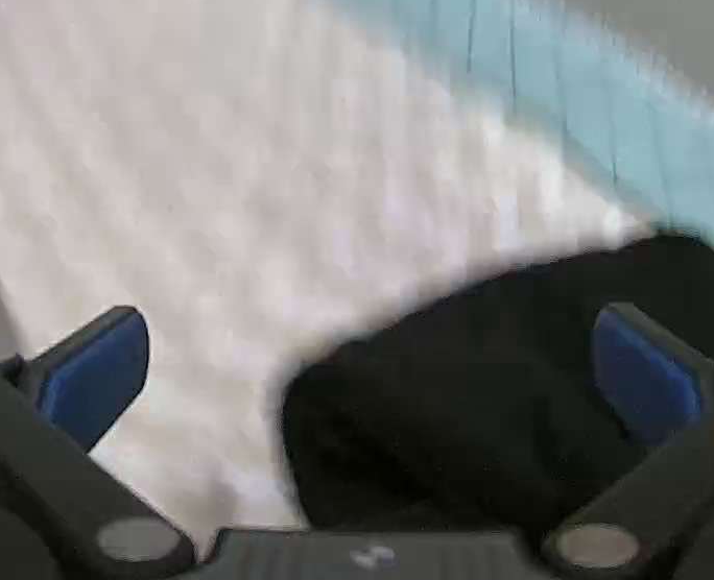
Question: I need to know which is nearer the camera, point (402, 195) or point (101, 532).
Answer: point (101, 532)

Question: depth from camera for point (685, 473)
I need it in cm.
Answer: 6.9

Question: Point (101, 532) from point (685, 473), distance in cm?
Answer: 5.3

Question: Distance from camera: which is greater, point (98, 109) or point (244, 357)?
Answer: point (98, 109)

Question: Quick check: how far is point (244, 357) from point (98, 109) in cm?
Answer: 17.9

